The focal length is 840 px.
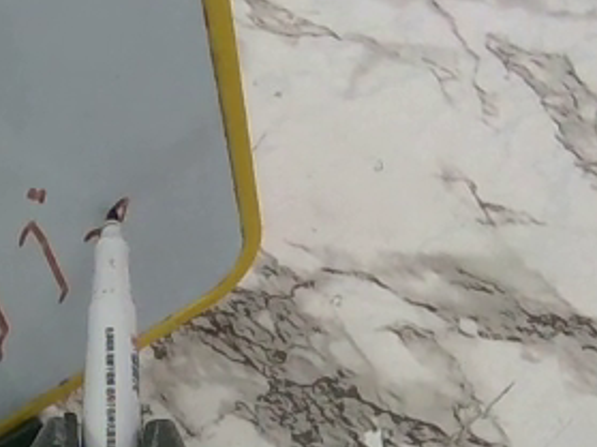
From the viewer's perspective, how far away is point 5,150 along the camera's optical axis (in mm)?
158

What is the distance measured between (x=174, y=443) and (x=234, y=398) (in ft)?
0.387

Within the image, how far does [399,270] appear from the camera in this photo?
26.9 cm

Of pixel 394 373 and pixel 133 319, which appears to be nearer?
pixel 133 319

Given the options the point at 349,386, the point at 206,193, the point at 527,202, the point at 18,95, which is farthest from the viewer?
the point at 527,202

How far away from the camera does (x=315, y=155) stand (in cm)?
28.9

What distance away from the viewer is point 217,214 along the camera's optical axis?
0.210 metres

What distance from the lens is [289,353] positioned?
25.3 centimetres

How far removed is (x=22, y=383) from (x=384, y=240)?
0.402ft

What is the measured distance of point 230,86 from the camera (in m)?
0.184

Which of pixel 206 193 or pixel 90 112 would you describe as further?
pixel 206 193

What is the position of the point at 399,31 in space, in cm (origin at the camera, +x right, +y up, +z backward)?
(3.4, 6.7, -31.6)

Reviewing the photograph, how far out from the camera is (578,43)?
31.6 cm

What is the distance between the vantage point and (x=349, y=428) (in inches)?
9.54

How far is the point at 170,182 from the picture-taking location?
192mm

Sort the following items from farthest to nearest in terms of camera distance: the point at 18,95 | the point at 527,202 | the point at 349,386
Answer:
the point at 527,202 > the point at 349,386 > the point at 18,95

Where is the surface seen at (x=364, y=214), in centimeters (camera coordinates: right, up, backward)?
(2.0, 0.2, -27.8)

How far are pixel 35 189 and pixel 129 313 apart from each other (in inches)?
1.32

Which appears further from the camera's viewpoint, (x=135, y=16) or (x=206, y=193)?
(x=206, y=193)

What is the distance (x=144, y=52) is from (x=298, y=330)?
4.61 inches

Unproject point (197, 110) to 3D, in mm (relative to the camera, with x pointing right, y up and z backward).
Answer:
(-22, 24, -182)

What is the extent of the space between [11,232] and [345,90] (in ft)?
0.514

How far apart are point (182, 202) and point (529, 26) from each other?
17.2cm
